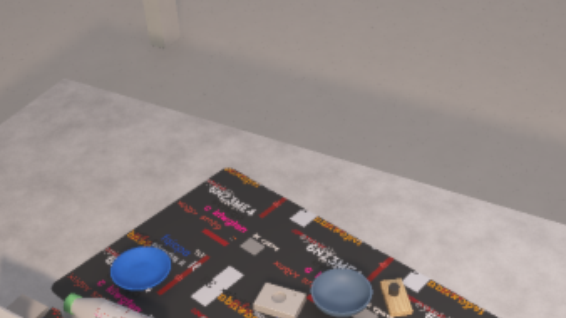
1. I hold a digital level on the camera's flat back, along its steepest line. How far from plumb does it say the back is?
38 degrees
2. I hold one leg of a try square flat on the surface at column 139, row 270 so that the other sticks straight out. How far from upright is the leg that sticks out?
2 degrees
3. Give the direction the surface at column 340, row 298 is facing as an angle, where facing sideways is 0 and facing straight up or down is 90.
90 degrees
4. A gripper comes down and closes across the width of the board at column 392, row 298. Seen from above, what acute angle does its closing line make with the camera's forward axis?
82 degrees
